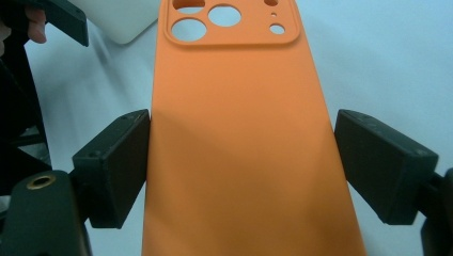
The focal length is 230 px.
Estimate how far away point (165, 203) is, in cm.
8.0
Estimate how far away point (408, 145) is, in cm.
6.7
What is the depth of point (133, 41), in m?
0.299
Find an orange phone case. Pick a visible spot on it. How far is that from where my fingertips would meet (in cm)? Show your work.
Where the fingertips would meet: at (244, 141), depth ≈ 11.2 cm
Orange phone case: at (240, 122), depth ≈ 9.1 cm
Forward = object depth - fingertip depth = 9.1 - 11.2 = -2.1 cm
Right of the fingertips ≈ -0.3 cm
Down from the fingertips ≈ -0.9 cm
Straight-line distance = √(forward² + right² + down²) = √((-2.1)² + (-0.3)² + (-0.9)²) = 2.3 cm
